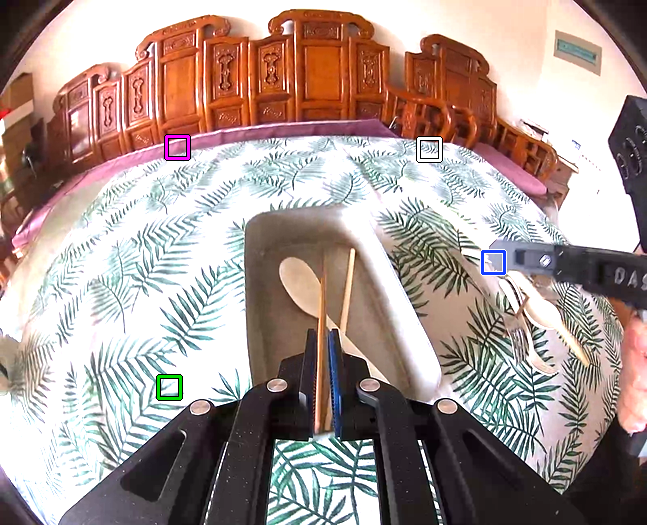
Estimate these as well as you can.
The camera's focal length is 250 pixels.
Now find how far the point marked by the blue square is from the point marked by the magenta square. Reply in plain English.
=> Estimated: 115.0 cm.
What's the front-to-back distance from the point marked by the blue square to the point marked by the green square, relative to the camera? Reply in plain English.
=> Approximately 4.6 cm.
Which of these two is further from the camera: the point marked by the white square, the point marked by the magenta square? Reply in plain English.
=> The point marked by the magenta square sits farther back.
